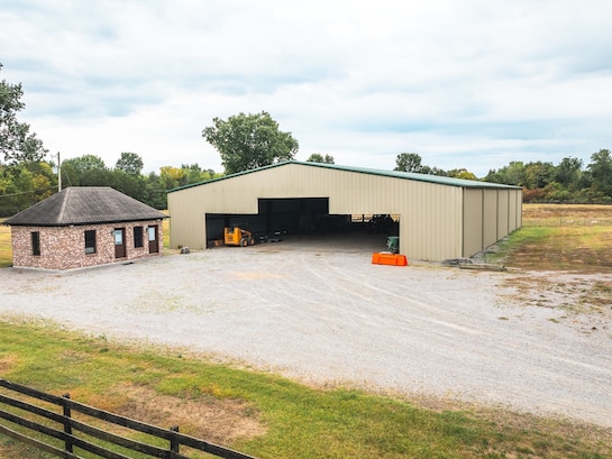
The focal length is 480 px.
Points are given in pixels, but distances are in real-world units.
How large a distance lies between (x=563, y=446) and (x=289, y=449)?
4271mm

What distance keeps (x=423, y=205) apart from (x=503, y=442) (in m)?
21.0

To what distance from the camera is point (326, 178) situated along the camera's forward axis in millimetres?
31418

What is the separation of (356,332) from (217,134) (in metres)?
64.8

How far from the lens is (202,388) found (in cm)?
984

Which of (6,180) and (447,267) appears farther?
(6,180)

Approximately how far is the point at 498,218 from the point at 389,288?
22.2 metres

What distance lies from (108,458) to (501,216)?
38.7 m

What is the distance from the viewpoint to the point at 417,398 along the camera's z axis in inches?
369

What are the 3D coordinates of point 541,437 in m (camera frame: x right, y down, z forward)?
(3.82, 3.36, 7.88)

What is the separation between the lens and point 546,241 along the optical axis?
37141 millimetres

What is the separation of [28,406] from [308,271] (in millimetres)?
17704

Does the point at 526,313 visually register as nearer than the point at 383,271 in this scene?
Yes

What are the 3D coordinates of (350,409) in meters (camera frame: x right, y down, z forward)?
(0.82, 3.29, 8.86)

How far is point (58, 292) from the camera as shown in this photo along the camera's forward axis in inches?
787

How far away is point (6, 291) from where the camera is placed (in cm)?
2026

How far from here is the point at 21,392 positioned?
7.58 meters

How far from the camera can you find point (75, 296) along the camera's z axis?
749 inches

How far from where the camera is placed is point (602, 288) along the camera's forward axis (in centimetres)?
1935

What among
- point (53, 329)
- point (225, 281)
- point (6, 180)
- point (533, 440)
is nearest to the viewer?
point (533, 440)

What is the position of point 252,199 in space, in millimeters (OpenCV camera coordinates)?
(-3849, -2163, 34344)

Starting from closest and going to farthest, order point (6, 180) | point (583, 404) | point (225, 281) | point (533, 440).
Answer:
point (533, 440)
point (583, 404)
point (225, 281)
point (6, 180)

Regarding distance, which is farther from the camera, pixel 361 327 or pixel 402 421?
pixel 361 327
